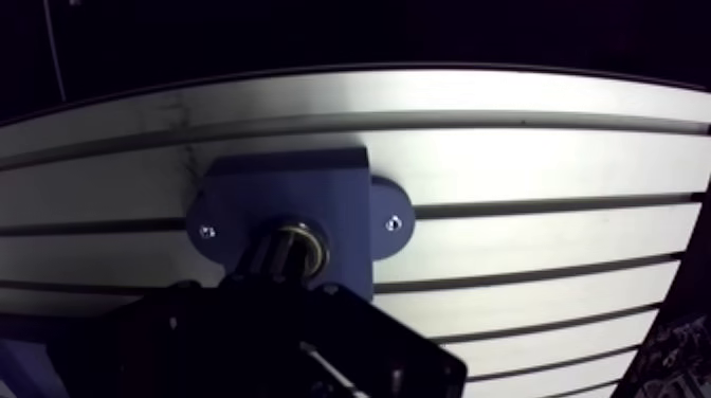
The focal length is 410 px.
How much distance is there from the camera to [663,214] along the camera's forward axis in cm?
21.3

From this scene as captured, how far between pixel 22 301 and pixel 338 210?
28.4 cm

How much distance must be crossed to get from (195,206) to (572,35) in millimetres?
211

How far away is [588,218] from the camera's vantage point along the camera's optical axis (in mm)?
213

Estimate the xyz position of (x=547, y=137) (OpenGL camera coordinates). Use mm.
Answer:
(101, 38, -189)

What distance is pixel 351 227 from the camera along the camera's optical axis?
0.603 ft

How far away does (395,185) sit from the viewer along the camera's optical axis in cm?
19.9

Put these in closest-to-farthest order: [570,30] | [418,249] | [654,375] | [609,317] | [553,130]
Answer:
[570,30] < [553,130] < [418,249] < [609,317] < [654,375]

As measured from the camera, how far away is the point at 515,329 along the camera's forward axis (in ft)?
0.859

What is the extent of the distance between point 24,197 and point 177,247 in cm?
11.7

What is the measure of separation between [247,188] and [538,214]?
0.156 metres

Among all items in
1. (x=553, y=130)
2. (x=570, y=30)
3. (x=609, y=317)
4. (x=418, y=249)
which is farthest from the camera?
(x=609, y=317)

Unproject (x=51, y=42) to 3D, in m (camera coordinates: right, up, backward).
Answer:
(-0.160, 0.089, -0.159)

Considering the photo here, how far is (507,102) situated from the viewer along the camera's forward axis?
0.594 ft

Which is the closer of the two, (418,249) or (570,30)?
(570,30)

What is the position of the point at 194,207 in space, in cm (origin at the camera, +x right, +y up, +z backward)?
(-8.1, 0.1, -19.8)

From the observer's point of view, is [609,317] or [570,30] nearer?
[570,30]

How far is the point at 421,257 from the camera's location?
0.224 m

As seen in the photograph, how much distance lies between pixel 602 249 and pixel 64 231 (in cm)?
35.0

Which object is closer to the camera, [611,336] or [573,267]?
[573,267]

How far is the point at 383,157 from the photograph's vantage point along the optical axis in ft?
0.640

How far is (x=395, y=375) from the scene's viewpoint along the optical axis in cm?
9.4

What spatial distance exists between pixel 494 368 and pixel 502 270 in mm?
99
